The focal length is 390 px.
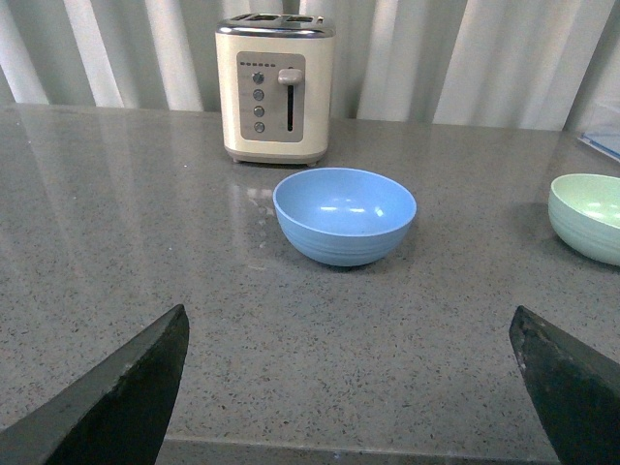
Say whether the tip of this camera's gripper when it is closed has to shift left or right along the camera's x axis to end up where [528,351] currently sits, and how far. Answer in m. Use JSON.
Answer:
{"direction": "right", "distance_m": 0.044}

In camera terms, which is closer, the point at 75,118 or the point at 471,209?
the point at 471,209

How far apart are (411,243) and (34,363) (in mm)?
337

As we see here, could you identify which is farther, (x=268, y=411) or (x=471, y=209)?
(x=471, y=209)

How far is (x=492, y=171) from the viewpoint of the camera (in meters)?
0.587

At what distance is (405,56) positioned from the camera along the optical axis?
0.719m

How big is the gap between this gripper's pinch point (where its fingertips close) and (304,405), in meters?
0.161

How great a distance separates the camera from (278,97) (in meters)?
0.487

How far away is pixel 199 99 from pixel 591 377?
825 mm

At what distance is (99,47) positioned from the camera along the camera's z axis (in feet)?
2.389

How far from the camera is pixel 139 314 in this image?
11.87 inches

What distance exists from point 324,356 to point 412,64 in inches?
25.14

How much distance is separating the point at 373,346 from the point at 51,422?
0.242 metres

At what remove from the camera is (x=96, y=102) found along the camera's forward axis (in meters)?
0.819

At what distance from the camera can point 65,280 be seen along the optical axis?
1.096 ft

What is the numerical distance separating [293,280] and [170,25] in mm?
610

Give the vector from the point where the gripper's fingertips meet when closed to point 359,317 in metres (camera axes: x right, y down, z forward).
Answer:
(0.031, 0.041, 0.206)

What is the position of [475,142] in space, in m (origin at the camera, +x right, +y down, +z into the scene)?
(0.305, -0.176, 0.710)

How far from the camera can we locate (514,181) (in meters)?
0.559

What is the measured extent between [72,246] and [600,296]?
0.495m

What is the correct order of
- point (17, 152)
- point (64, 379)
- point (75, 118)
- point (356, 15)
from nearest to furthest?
point (64, 379) → point (17, 152) → point (356, 15) → point (75, 118)

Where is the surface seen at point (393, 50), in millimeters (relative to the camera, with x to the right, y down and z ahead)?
(156, -348, 714)

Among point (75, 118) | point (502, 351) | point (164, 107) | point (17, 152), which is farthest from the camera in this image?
point (164, 107)

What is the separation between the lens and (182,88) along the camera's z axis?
2.528 ft

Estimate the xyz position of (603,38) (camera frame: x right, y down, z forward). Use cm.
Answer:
(54.1, -36.9, 70.8)

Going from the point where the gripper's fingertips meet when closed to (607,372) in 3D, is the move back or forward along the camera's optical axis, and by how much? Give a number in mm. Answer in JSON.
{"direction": "back", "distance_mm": 27}

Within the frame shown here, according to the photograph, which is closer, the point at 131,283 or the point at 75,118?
the point at 131,283
